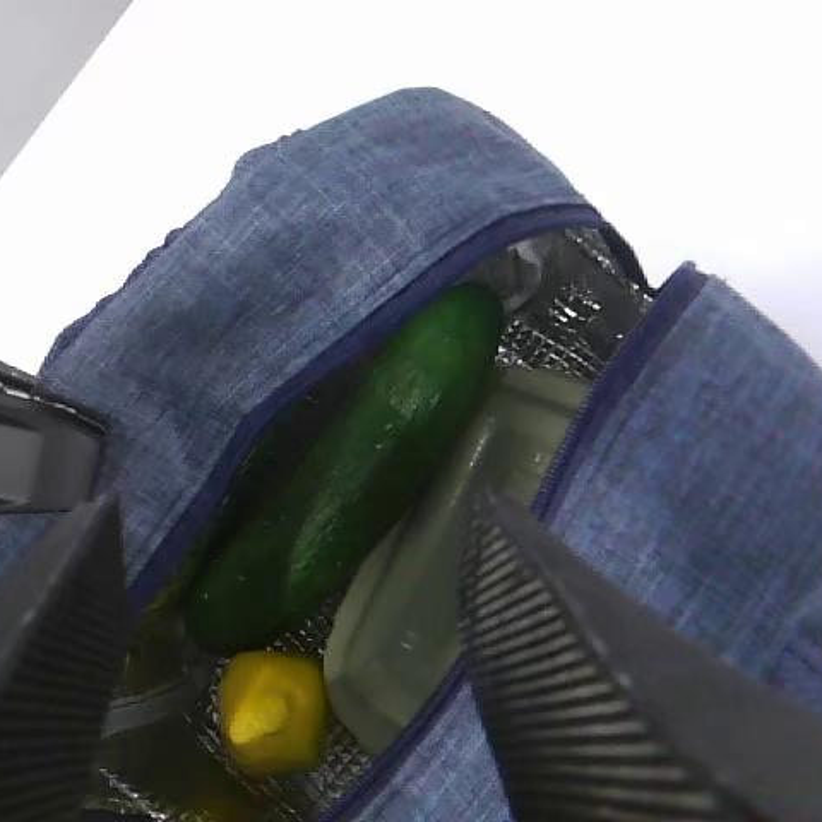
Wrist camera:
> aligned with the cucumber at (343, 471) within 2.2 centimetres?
no
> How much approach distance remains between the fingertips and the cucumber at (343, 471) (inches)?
~3.5 inches
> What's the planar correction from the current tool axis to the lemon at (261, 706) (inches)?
left 0.2 inches, then down 4.2 inches
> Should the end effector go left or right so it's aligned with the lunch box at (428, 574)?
right
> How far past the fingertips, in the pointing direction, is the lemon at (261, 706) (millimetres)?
~77 millimetres
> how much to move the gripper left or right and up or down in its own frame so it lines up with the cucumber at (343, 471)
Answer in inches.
right 0.6 inches, then down 1.5 inches
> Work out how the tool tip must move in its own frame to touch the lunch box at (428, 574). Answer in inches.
right 1.5 inches, then down 2.6 inches, then forward 3.1 inches
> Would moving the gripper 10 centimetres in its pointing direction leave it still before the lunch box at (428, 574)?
no
